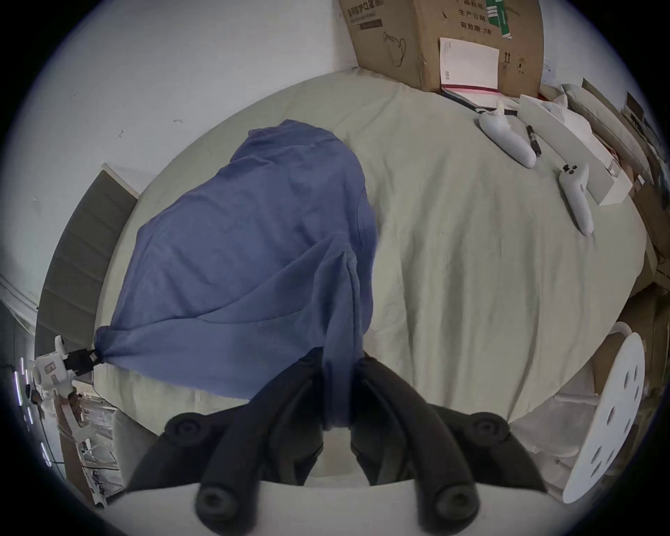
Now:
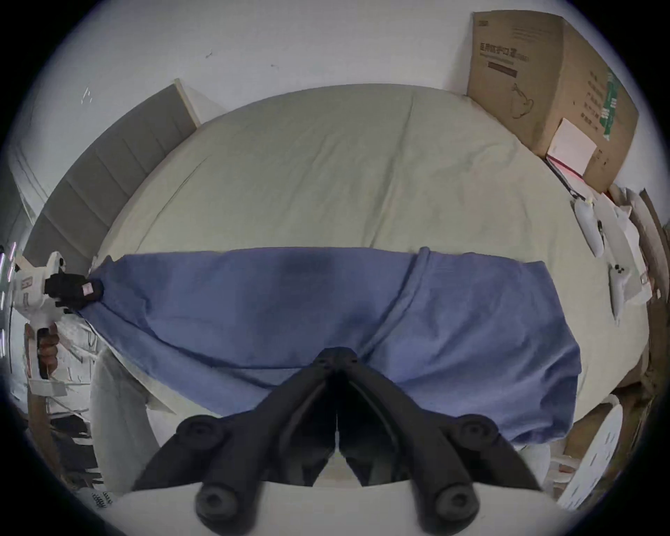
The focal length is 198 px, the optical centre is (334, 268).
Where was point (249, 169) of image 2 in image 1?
hidden
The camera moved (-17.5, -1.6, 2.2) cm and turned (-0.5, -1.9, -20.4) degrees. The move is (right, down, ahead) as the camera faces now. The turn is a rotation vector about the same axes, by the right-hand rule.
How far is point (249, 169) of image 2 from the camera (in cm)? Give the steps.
Match in image 1: hidden, so can't triangulate
Depth ≈ 32.8 cm
